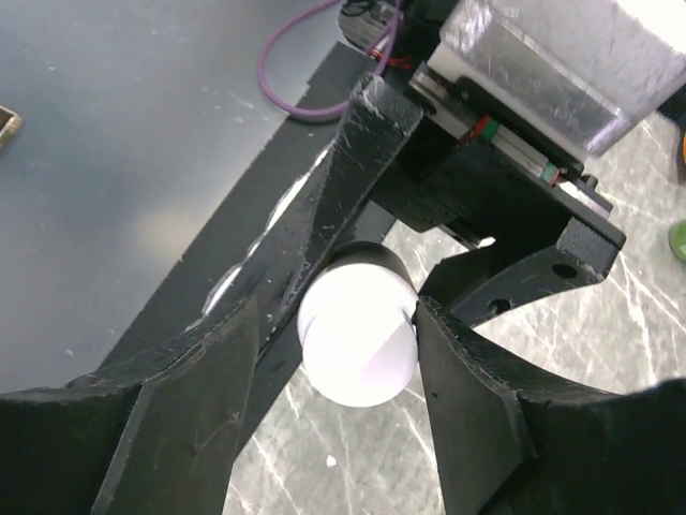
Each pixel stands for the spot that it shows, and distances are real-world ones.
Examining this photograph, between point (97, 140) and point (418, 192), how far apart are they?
15.47 inches

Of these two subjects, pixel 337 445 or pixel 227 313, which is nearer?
pixel 227 313

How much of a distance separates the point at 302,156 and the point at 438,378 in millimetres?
366

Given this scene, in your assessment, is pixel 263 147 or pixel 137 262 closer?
pixel 137 262

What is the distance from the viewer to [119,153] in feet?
1.400

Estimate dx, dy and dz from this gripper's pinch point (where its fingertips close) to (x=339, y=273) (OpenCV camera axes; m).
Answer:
(0.001, -0.012, 0.012)

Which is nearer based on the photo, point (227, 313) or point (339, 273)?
point (227, 313)

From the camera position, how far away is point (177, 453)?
0.261 ft

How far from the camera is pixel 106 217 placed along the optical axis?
0.412m

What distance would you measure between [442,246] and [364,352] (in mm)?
305

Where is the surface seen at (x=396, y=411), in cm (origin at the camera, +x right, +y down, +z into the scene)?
(4.2, 14.6, 39.3)

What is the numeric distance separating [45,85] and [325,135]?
0.299 m

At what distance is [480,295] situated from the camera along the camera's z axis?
0.528ft

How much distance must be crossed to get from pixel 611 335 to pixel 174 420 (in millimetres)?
458

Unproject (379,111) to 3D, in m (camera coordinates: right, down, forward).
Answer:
(0.009, -0.042, 0.123)

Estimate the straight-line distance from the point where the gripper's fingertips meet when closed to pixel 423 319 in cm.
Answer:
3.5

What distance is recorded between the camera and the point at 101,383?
7.5cm

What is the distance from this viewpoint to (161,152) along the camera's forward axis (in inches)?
16.90

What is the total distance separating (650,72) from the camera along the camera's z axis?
0.072 metres

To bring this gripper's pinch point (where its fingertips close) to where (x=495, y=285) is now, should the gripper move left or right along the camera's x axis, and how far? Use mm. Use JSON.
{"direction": "right", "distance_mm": 59}

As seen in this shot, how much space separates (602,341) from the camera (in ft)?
1.382

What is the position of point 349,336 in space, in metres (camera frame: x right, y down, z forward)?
(0.000, 0.027, 0.141)

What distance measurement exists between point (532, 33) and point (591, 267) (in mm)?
80

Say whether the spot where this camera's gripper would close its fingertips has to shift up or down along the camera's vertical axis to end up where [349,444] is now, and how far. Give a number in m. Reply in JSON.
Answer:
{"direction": "down", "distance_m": 0.155}

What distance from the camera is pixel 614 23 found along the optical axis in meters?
0.070

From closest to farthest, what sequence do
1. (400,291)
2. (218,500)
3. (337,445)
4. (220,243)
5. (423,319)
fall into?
(218,500) < (423,319) < (400,291) < (337,445) < (220,243)

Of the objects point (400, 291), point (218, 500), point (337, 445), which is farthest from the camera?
point (337, 445)
